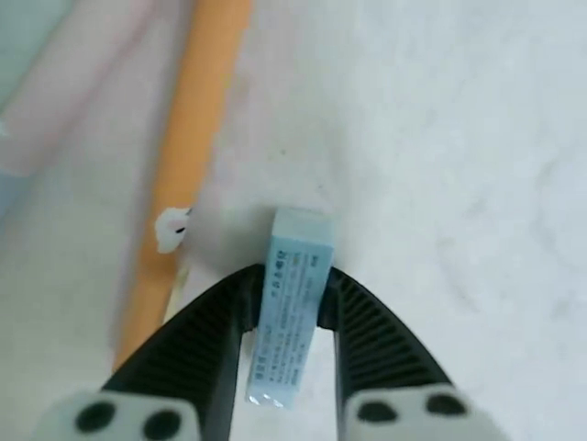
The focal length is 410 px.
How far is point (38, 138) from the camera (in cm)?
11.3
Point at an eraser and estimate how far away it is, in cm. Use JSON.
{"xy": [287, 307], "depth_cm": 12.5}
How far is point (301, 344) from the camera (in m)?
0.131
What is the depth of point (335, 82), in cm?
11.8
